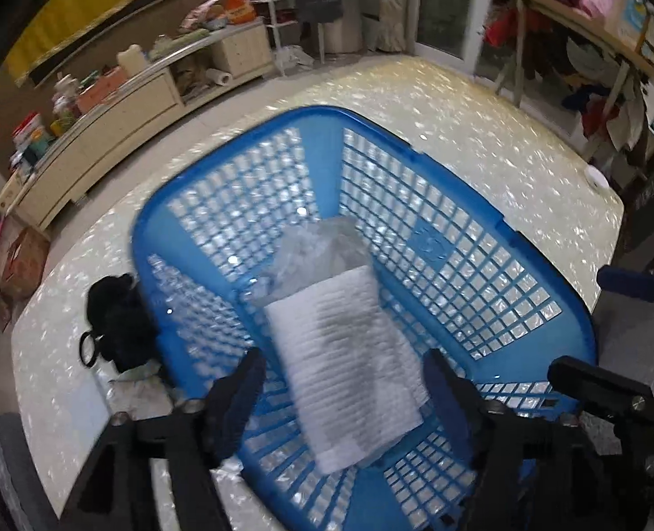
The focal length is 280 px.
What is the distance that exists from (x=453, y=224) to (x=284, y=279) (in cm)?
14.1

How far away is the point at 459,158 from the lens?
1.088 feet

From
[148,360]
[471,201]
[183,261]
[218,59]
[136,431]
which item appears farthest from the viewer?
[218,59]

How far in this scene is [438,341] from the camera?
22.1cm

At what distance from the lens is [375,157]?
0.176 m

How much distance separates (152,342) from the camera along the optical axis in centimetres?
21.5

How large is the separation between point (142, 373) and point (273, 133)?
26.6 centimetres

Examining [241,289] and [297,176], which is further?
[241,289]

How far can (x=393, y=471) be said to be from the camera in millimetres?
162

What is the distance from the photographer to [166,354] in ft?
0.357

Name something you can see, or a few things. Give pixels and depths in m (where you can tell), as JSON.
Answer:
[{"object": "blue plastic laundry basket", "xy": [451, 265]}, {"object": "pale crumpled cloth", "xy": [320, 251], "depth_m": 0.234}, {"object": "white waffle-textured towel", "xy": [352, 359]}, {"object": "flat pale cloth", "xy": [131, 391], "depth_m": 0.215}]

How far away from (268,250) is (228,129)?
11.66 inches

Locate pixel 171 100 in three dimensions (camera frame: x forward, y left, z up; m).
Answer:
(1.115, 0.852, 0.894)

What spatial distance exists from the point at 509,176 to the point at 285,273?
33.5 centimetres

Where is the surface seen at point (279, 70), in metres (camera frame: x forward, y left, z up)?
(1.394, 0.312, 1.226)

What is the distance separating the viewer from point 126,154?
113.4cm

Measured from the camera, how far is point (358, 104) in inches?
16.17

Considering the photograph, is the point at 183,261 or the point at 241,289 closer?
the point at 183,261
